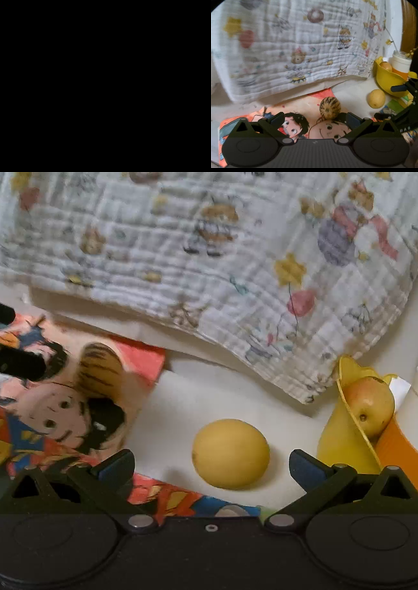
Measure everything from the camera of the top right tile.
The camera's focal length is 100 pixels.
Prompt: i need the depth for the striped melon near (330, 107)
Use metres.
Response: The camera is 0.199 metres from the striped melon near (330, 107).

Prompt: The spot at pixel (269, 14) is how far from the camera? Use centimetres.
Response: It's about 10.1 centimetres away.

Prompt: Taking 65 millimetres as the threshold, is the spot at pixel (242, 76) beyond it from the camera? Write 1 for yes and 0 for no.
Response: 1

